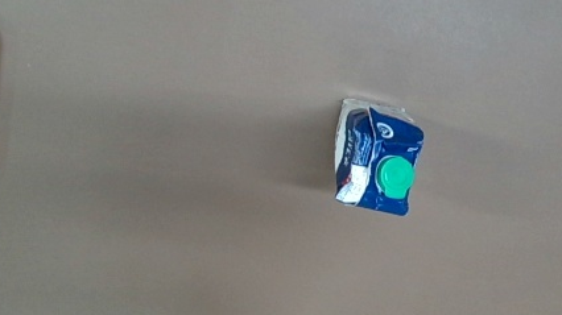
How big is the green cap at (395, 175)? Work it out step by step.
Physical size ≈ 3.5 cm
Edge pixels: (395, 157), (395, 198)
Size in pixels = 198 − 157 = 41 px
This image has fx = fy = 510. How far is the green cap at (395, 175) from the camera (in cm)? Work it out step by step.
Distance from the camera = focal length × physical size ÷ size in pixels = 510 × 3.5 ÷ 41 = 43.5 cm
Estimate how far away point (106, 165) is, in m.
0.63
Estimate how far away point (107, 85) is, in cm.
61.0
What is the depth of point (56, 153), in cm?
62.4
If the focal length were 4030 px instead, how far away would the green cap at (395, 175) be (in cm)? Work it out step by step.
Distance from the camera = focal length × physical size ÷ size in pixels = 4030 × 3.5 ÷ 41 = 344.0 cm
